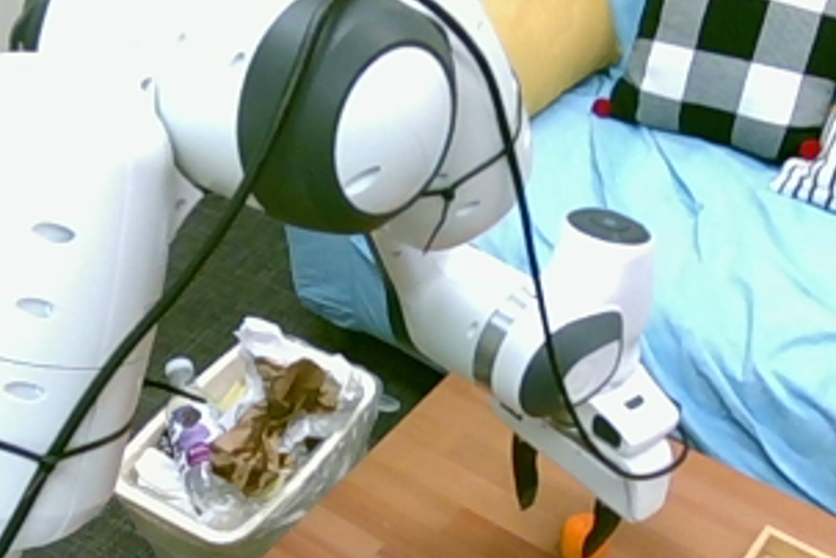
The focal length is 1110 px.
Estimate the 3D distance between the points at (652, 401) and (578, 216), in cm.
17.5
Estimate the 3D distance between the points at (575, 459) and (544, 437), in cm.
4.0
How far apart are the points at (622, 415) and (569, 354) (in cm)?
13.0
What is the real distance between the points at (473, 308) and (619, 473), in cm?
22.1
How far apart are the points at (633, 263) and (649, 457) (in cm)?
17.8
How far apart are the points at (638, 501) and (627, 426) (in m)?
0.07
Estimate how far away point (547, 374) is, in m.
0.83
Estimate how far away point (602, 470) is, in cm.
99.3
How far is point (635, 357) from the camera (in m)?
0.94
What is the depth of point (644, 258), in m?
0.87
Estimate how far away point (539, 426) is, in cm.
104.0
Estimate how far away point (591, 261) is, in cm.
85.4
